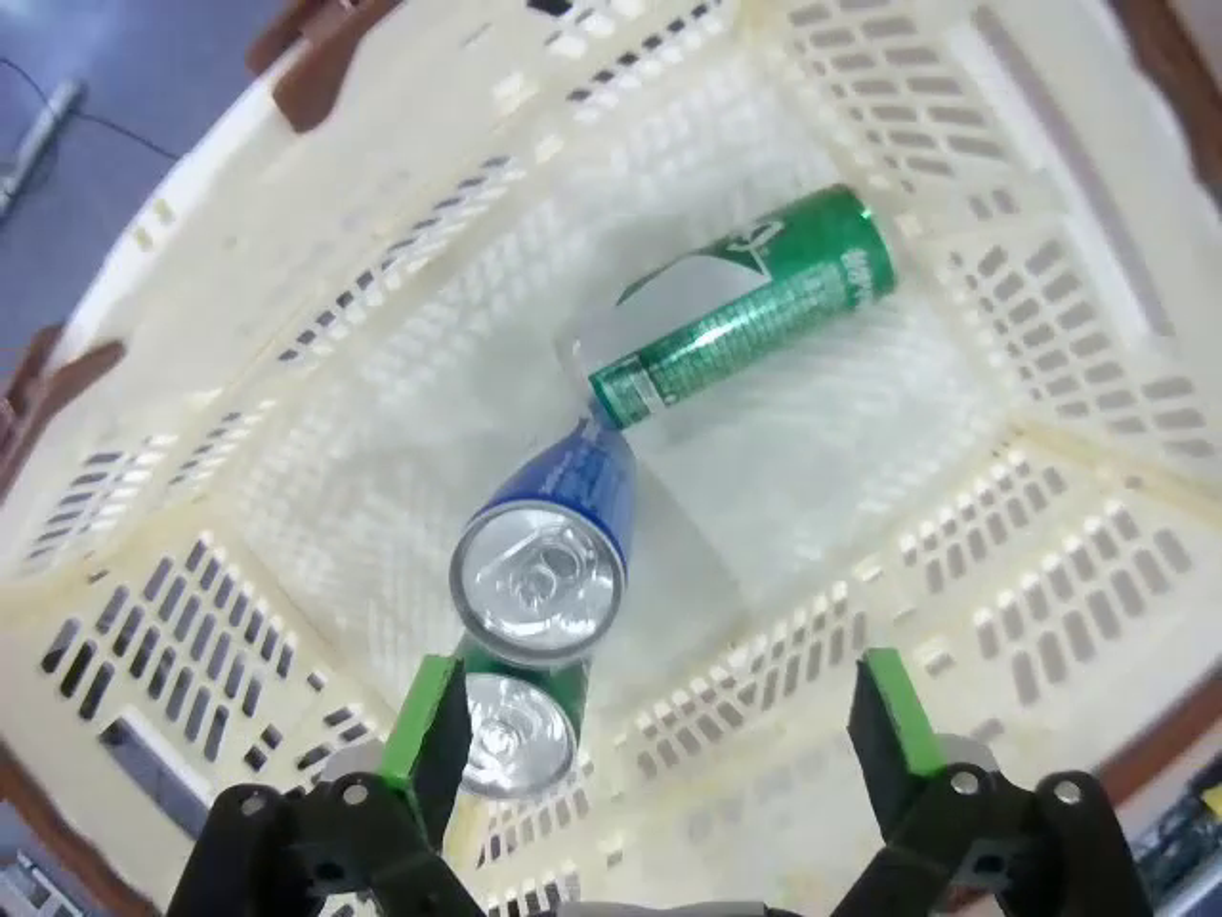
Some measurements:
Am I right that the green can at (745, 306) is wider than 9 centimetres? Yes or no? no
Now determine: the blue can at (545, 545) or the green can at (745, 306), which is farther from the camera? The green can is further.
